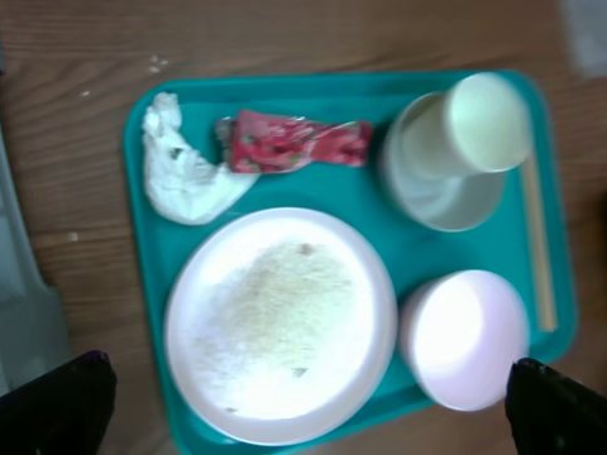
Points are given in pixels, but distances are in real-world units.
The distance from pixel <555, 216> to pixel <30, 391> is 0.475 meters.
Taking pixel <42, 331> as the reference, pixel <257, 316> is farther away by 0.081 meters.
In this image, the depth of pixel <304, 187> is roughly 0.355 meters.
Pixel <555, 216> has a depth from the camera of 0.426 meters.
Pixel <163, 167> sits 0.293 meters from the camera.
Of pixel <30, 391> and pixel <30, 231>, the one with the larger depth is pixel <30, 231>.
